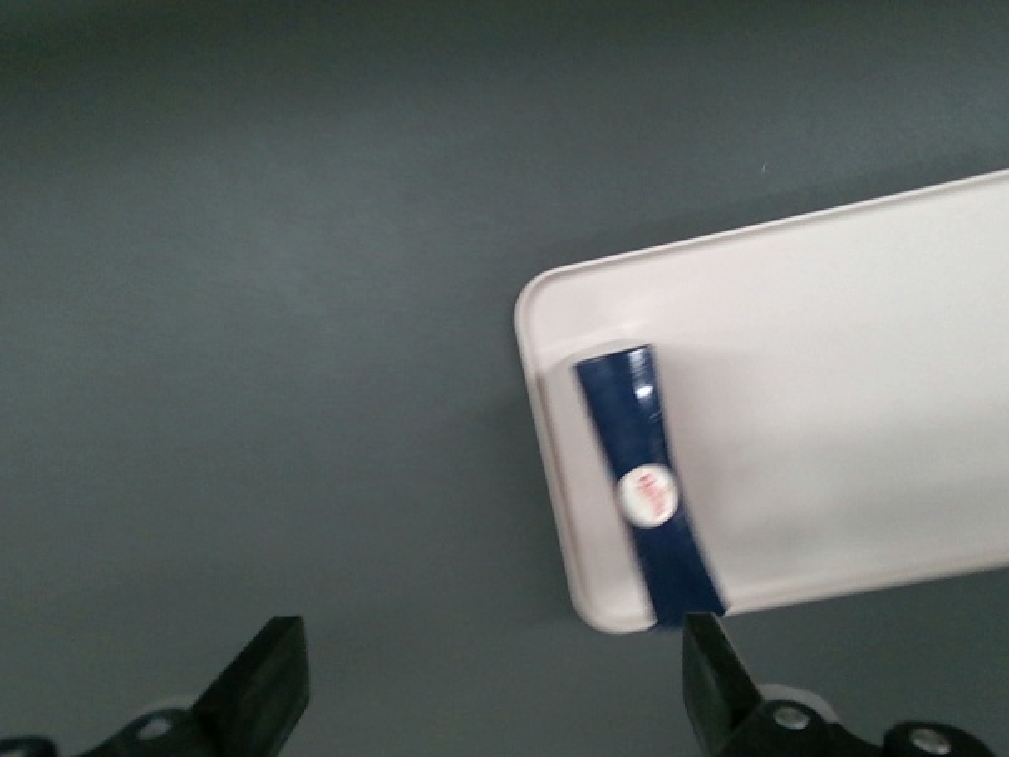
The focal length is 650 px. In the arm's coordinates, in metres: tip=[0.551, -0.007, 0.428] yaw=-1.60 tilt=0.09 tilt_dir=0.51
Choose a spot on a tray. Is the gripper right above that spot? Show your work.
Tray: at (865, 385)
Spot straight below the gripper: (535, 449)
Error right in the picture ≈ 0.219 m
Error up in the picture ≈ 0.041 m
Picture right, in the arm's axes = (cos(yaw), sin(yaw)) = (cos(-1.60), sin(-1.60)) = (-0.029, -1.000)
Picture up, in the arm's axes = (-sin(yaw), cos(yaw)) = (1.000, -0.029)
Move = error right × picture right + error up × picture up = 0.219 × (-0.029, -1.000) + 0.041 × (1.000, -0.029) = (0.035, -0.220) m
Goal = tip + move = (0.551, -0.007) + (0.035, -0.220) = (0.586, -0.227) m
Length of the move = √(0.035² + (-0.220)²) = 0.223 m
Lined up (within 0.02 m)? 0.223 ≥ 0.02, so no
